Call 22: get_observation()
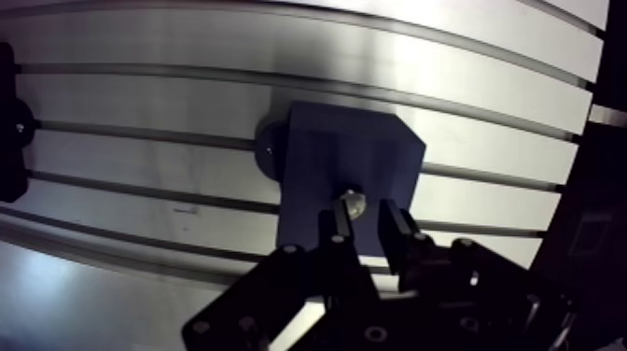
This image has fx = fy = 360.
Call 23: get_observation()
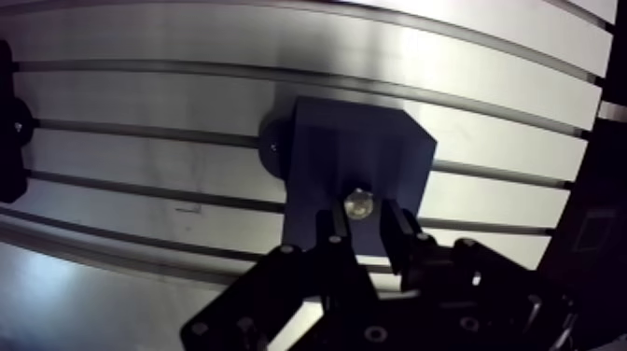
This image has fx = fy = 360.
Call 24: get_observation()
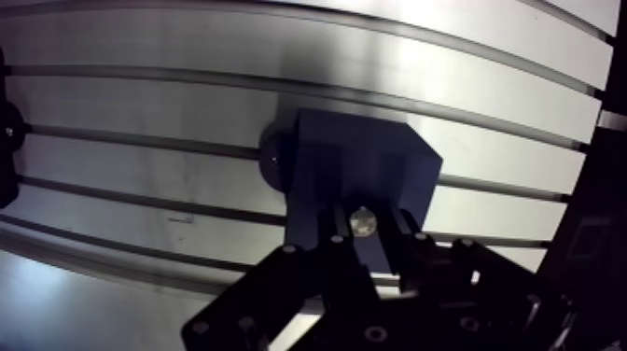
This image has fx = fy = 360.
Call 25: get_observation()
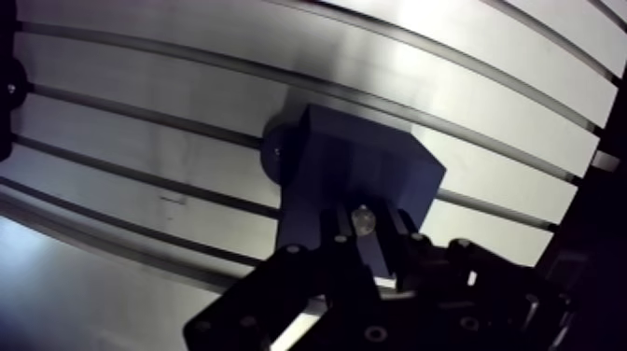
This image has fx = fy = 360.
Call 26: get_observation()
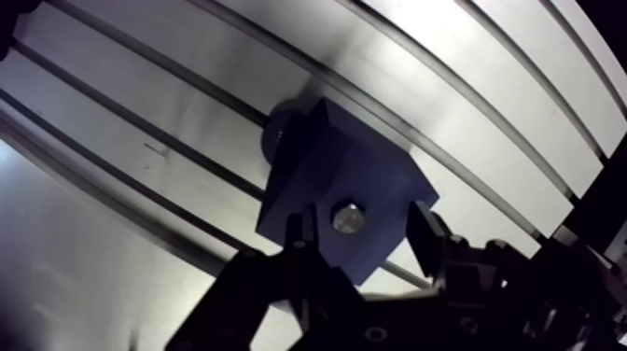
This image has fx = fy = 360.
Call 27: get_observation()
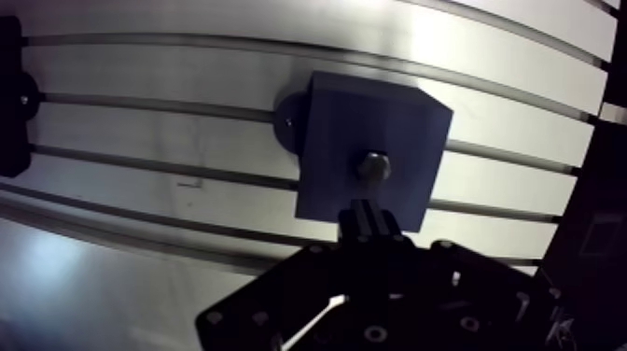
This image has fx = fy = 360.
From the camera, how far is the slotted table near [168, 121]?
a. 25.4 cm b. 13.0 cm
a. 25.4 cm
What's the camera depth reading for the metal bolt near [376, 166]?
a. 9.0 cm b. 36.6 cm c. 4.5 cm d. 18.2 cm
d. 18.2 cm
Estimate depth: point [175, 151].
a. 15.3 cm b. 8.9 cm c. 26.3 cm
c. 26.3 cm
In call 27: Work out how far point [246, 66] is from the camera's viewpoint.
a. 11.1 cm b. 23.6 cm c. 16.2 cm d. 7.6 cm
b. 23.6 cm
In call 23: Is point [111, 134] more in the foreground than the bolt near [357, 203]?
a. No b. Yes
a. No
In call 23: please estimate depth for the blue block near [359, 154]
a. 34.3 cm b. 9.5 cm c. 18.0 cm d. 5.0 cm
c. 18.0 cm
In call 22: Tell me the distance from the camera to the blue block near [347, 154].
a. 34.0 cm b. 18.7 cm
b. 18.7 cm
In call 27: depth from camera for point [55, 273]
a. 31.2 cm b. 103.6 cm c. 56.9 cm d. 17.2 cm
a. 31.2 cm
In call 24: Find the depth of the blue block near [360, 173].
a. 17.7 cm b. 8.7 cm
a. 17.7 cm
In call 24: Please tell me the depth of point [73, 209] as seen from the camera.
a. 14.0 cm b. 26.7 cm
b. 26.7 cm
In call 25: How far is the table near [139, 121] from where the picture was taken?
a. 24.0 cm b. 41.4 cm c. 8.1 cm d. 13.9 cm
a. 24.0 cm
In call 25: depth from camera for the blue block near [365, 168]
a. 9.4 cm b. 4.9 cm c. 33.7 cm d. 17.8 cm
d. 17.8 cm
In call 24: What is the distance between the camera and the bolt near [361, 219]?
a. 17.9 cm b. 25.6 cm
a. 17.9 cm
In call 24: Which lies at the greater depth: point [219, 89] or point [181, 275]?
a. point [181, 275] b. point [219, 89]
a. point [181, 275]
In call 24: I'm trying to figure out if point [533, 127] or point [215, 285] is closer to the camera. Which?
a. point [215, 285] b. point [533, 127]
b. point [533, 127]
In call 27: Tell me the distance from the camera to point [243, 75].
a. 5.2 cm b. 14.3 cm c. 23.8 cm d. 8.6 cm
c. 23.8 cm
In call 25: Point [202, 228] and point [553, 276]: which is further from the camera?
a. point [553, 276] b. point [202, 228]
a. point [553, 276]
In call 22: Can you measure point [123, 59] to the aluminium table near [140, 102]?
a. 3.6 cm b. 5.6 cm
a. 3.6 cm
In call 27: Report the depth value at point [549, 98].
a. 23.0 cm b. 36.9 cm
a. 23.0 cm
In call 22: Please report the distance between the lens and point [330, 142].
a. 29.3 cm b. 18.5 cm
b. 18.5 cm
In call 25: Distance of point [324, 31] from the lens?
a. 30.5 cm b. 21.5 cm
b. 21.5 cm
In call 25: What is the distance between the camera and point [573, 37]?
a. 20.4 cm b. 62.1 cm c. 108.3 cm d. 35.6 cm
a. 20.4 cm
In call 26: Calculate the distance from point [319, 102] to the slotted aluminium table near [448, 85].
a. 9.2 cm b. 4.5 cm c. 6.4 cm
a. 9.2 cm
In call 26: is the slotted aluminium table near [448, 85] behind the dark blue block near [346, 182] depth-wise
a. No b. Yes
b. Yes
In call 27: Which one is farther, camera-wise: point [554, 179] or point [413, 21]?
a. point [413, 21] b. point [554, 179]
b. point [554, 179]
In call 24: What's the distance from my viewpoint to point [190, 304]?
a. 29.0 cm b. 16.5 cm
a. 29.0 cm
